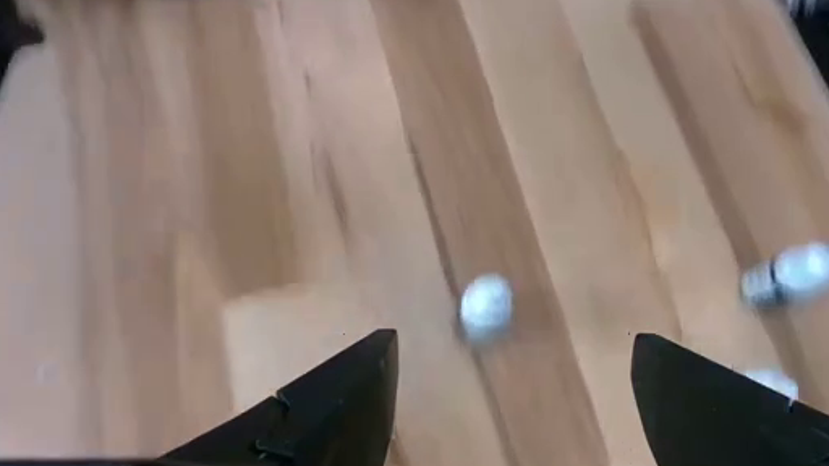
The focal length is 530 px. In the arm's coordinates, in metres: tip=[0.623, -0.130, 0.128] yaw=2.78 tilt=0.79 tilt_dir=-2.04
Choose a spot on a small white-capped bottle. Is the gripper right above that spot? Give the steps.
Small white-capped bottle: at (807, 269)
Where the gripper would land: (478, 430)
Offset right in the image ~ 0.123 m
Offset up in the image ~ 0.054 m
Image right, in the arm's axes = (cos(yaw), sin(yaw)) = (cos(2.78), sin(2.78)) = (-0.935, 0.354)
Image up, in the arm's axes = (-sin(yaw), cos(yaw)) = (-0.354, -0.935)
Move = offset right * image right + offset up * image up = 0.123 * (-0.935, 0.354) + 0.054 * (-0.354, -0.935) = (-0.134, -0.007) m
New position = tip + move = (0.623, -0.130) + (-0.134, -0.007) = (0.489, -0.137) m
Length of the move = sqrt((-0.134)**2 + (-0.007)**2) = 0.134 m
Lined up (within 0.02 m)? 0.134 >= 0.02, so no
